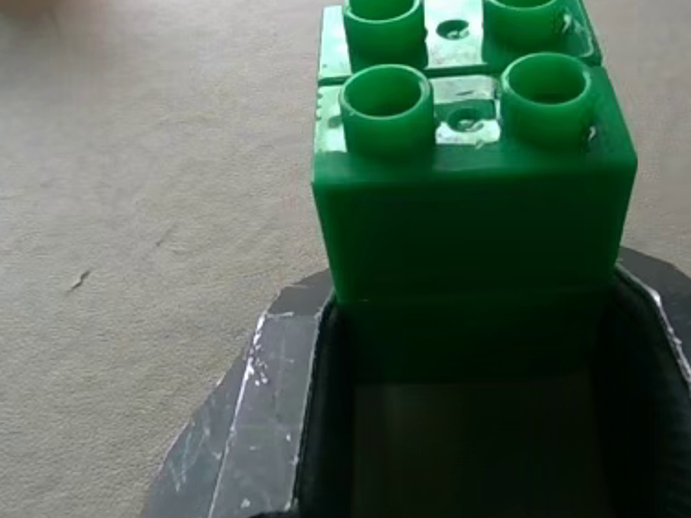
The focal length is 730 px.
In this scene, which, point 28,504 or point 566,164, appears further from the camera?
point 28,504

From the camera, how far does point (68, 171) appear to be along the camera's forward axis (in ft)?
0.45

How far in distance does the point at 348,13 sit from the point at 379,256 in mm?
30

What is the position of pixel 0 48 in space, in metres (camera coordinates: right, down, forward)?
(-0.079, -0.049, 0.172)

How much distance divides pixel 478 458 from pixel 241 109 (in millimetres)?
85

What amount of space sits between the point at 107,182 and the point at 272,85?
0.124 feet

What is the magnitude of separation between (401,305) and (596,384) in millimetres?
28

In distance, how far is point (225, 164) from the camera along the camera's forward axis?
0.13 metres

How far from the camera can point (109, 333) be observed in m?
0.11

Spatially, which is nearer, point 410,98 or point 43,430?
point 410,98

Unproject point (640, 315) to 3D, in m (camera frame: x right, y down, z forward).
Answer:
(0.031, 0.006, 0.074)

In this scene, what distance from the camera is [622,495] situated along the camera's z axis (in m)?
0.08

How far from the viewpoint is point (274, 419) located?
6.6cm

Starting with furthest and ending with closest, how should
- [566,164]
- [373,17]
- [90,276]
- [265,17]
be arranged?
[265,17], [90,276], [373,17], [566,164]

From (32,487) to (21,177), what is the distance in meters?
0.06

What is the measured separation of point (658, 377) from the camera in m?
0.07

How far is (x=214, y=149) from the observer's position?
0.443 ft

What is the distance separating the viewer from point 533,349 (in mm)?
90

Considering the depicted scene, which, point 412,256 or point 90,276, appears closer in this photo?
point 412,256

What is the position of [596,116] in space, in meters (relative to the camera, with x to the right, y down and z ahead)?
(0.026, -0.015, 0.074)

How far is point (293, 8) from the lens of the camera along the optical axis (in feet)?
0.55

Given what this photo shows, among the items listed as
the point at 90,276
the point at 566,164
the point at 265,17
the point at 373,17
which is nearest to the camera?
the point at 566,164
